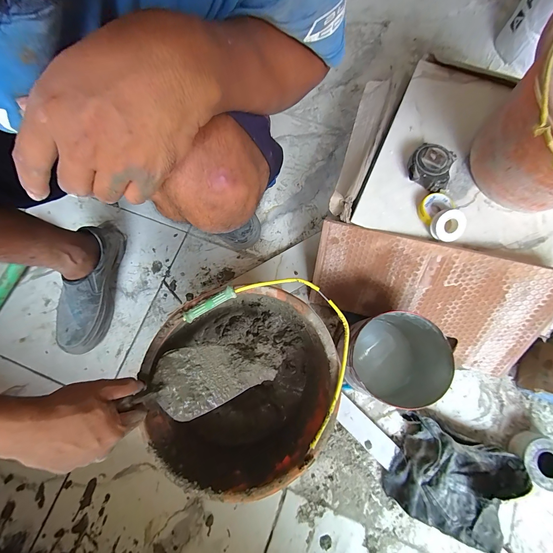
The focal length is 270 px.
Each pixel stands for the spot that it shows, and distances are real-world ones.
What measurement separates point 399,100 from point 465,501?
30.74 inches

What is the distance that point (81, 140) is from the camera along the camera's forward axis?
160mm

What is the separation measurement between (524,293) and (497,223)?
0.12 meters

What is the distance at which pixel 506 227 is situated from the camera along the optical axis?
1.514 feet

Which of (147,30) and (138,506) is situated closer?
(147,30)

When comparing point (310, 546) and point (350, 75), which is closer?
point (310, 546)

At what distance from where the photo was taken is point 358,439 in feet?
1.67

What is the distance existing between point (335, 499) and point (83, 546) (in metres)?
0.47

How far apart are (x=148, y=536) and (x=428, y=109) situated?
0.98 m

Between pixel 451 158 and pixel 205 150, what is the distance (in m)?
0.45

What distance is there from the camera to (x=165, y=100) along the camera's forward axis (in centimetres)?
16.0

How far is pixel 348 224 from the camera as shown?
471 mm

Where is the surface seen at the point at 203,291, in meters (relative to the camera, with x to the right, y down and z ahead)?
(-0.164, 0.033, 0.599)

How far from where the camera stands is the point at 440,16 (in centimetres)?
80.1

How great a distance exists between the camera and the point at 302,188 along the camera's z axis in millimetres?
654

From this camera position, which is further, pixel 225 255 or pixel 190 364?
pixel 225 255

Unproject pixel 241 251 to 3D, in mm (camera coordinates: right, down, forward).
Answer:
(-82, -59, 619)

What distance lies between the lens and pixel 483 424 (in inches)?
20.63

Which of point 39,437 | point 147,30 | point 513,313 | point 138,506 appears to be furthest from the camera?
point 138,506

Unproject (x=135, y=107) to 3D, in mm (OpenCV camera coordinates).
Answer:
(-83, -100, 158)

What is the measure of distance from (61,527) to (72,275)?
1.553 feet

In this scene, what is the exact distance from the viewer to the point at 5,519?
50.7 cm

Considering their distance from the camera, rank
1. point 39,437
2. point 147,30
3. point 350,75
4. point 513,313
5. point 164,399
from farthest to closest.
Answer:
1. point 350,75
2. point 513,313
3. point 164,399
4. point 39,437
5. point 147,30
